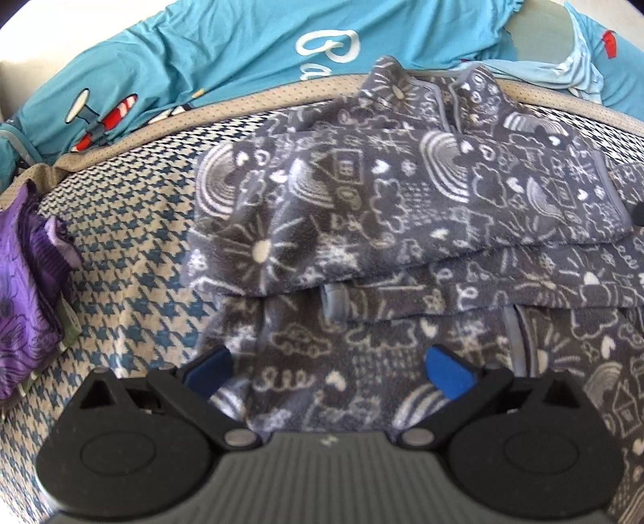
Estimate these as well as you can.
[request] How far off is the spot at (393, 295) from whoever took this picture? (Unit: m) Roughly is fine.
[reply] 0.17 m.
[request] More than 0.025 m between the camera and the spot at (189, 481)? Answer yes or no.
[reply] Yes.
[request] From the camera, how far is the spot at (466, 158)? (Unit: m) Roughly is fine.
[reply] 0.20 m.
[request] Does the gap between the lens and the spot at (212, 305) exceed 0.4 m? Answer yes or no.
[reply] No.
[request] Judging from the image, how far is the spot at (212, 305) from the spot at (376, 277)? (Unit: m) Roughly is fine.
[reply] 0.11 m.
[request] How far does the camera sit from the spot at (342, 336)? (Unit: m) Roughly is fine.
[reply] 0.15 m.
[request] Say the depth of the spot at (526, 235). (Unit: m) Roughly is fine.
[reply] 0.17 m.
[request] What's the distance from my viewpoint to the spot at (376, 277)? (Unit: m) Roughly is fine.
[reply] 0.17 m.
